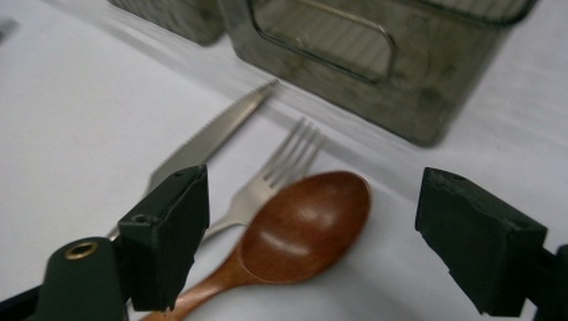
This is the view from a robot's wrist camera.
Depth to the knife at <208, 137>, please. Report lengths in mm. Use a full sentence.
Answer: Measured from the camera, the knife at <208, 137> is 175 mm away.
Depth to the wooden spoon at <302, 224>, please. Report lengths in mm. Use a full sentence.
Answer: Measured from the camera, the wooden spoon at <302, 224> is 140 mm away.
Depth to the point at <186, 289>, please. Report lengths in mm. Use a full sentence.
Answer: Measured from the camera, the point at <186, 289> is 137 mm away.
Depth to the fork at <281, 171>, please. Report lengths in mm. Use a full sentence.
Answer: Measured from the camera, the fork at <281, 171> is 160 mm away.
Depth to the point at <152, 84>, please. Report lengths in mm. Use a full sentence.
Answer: Measured from the camera, the point at <152, 84> is 212 mm away.
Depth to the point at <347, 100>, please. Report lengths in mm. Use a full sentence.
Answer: Measured from the camera, the point at <347, 100> is 165 mm away.
